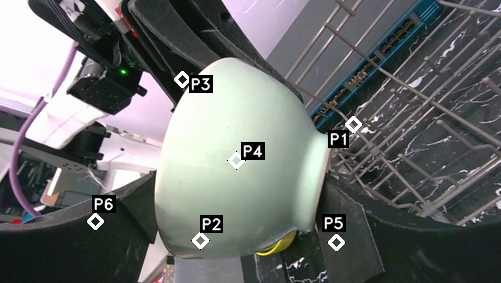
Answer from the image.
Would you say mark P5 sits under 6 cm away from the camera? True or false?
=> False.
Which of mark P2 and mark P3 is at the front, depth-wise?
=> It's mark P2.
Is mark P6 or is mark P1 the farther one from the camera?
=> It would be mark P1.
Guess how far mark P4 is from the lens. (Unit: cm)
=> Mark P4 sits about 10.4 cm away.
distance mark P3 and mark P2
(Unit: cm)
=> The distance is about 12.4 cm.
